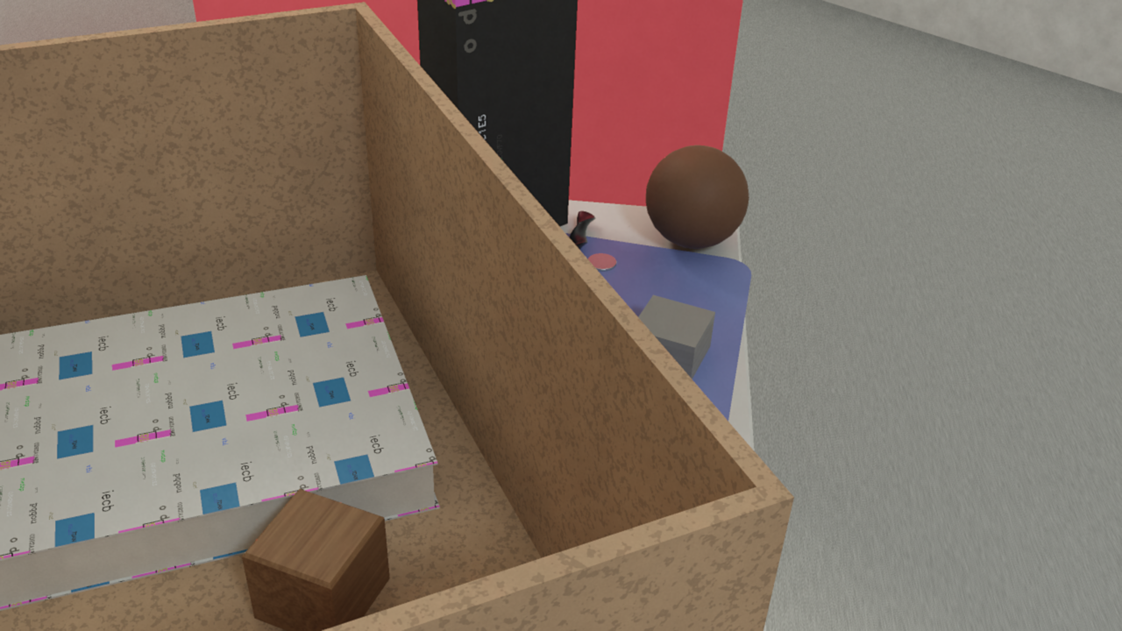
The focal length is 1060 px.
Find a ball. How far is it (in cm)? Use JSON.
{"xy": [697, 196], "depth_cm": 65.8}
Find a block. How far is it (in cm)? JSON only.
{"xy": [680, 330], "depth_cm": 58.7}
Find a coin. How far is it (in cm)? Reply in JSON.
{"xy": [602, 262], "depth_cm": 68.2}
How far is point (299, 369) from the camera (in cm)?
53.6
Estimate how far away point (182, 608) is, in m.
0.450
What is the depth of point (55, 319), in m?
0.591
